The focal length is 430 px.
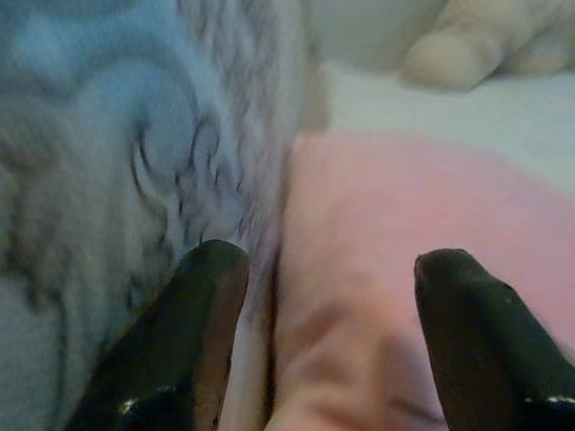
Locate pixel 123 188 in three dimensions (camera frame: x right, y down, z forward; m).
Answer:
(-0.032, -0.005, 0.084)

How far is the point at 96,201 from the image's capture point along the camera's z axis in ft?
0.251

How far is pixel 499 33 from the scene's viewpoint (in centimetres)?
96.8

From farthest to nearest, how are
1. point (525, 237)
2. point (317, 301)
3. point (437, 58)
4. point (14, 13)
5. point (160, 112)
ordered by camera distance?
point (437, 58), point (525, 237), point (317, 301), point (160, 112), point (14, 13)

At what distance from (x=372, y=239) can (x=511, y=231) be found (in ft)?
0.293

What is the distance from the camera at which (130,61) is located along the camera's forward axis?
0.085m

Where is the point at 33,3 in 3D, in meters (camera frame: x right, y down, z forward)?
(-0.039, -0.032, 0.066)

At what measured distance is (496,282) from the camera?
7.8cm

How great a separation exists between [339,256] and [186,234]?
11.5 centimetres

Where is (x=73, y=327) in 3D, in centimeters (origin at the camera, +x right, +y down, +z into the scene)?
(-3.6, 1.9, 7.1)

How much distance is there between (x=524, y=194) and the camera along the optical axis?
0.290m

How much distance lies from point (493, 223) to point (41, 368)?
0.787 feet

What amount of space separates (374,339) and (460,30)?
39.84 inches

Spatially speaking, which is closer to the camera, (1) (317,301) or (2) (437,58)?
(1) (317,301)

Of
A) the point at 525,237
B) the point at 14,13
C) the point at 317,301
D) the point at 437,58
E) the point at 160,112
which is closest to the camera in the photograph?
the point at 14,13

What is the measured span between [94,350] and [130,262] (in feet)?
0.061

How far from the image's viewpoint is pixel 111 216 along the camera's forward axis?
0.080m

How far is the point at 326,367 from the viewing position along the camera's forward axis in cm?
15.2

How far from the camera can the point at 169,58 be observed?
0.320ft

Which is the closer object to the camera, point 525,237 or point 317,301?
point 317,301

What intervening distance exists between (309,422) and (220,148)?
91 millimetres

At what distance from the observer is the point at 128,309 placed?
8.6 cm

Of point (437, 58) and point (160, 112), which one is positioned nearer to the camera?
point (160, 112)
